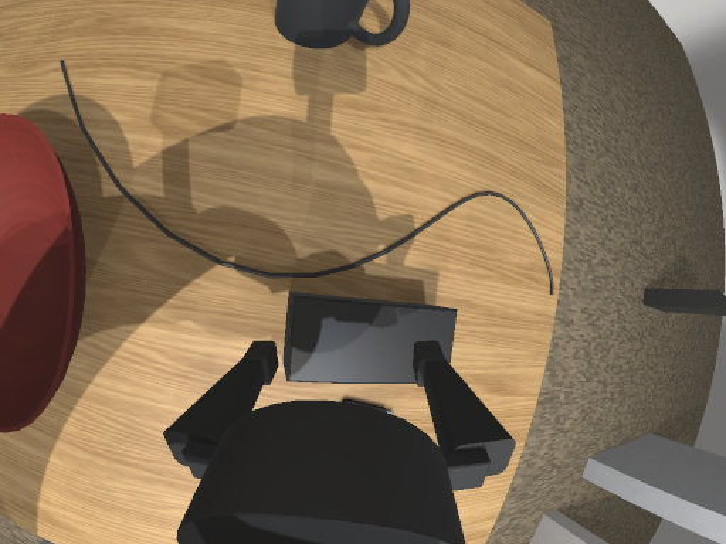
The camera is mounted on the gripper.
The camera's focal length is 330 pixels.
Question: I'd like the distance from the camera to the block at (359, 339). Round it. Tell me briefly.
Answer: 17cm from the camera.

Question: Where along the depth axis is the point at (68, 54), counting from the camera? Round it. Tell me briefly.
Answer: It's 15cm away.

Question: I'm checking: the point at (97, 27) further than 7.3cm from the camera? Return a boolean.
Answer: True

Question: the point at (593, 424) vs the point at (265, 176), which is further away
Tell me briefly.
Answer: The point at (593, 424).

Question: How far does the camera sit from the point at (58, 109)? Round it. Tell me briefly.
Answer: 15cm, roughly.

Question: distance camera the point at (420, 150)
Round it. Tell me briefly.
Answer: 23cm, roughly.

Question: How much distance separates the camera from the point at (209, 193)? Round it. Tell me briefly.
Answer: 19cm from the camera.

